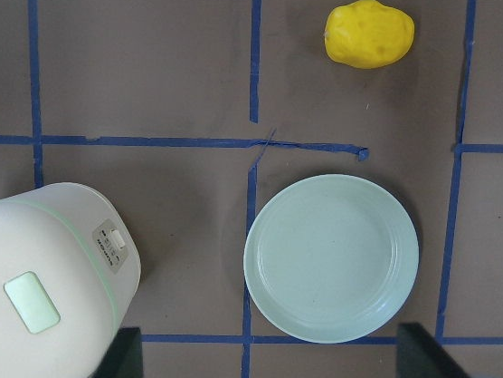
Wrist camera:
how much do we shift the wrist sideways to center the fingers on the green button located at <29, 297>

165mm left.

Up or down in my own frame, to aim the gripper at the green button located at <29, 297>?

Down.

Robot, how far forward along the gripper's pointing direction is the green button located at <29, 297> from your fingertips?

Around 147mm.

